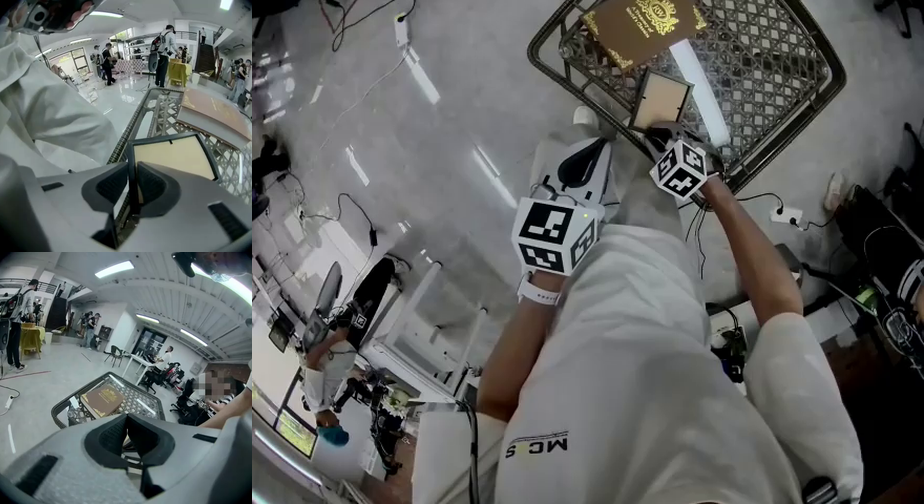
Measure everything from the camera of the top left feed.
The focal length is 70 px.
Operator: depth from camera for the surface at 160,132
Robot: 15.7 cm.
Operator: How far apart, point to point, are the surface at 173,130 and the surface at 188,76?
Robot: Somewhere around 216.3 cm.
Operator: How far off is the surface at 117,81 from whoever took this picture?
Robot: Roughly 257.0 cm.
Operator: Estimate how far from the lens the surface at 173,130 is.
Robot: The camera is 15.3 cm from the surface at 173,130.
Operator: Is the surface at 192,137 less than 27 cm away from where the picture was taken? Yes or no?
Robot: yes
